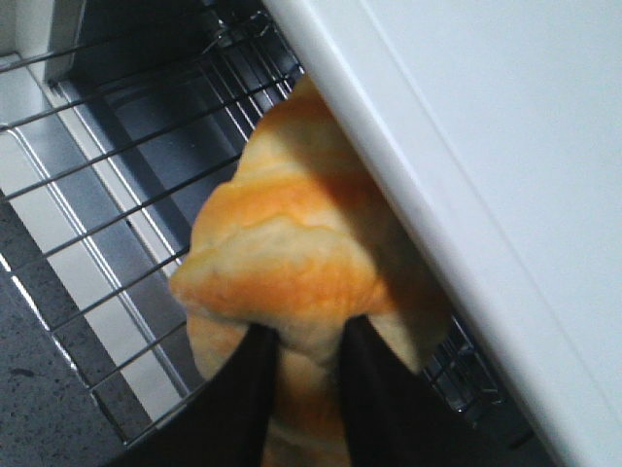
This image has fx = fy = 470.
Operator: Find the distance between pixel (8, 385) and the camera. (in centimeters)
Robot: 21.0 cm
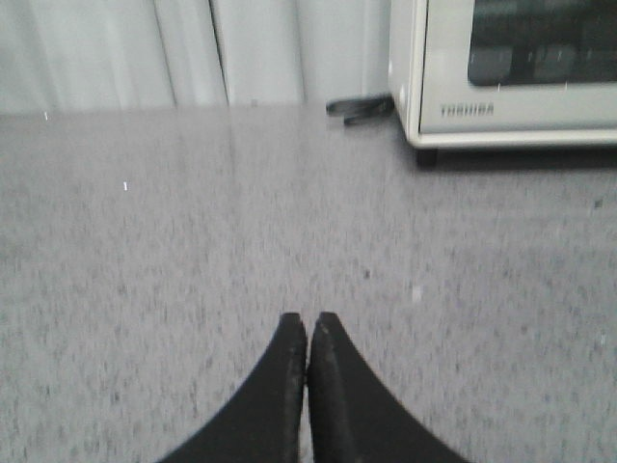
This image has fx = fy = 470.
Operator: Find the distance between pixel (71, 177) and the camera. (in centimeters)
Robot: 44.2 cm
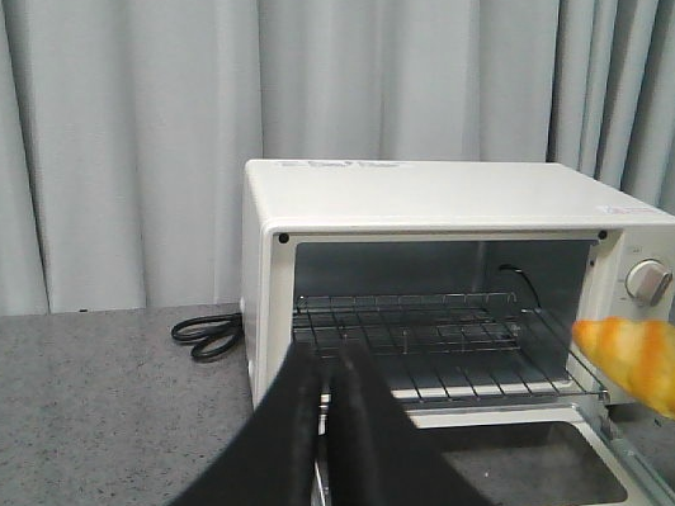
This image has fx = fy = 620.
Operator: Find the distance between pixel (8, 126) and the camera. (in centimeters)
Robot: 63.8 cm
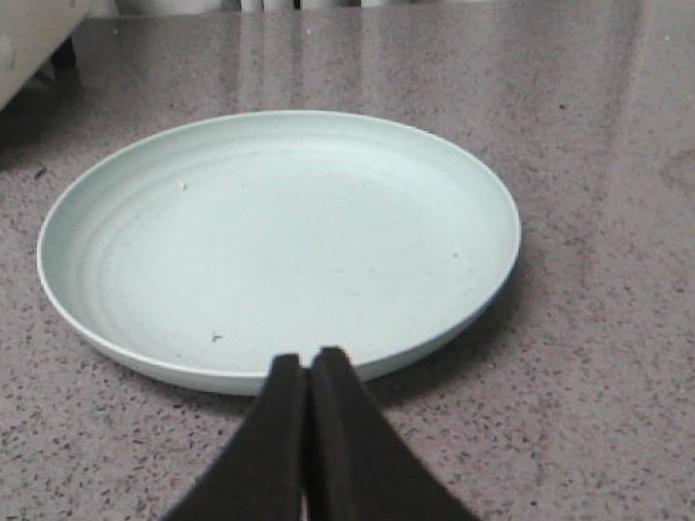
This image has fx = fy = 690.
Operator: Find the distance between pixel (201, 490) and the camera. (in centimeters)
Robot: 7.5 cm
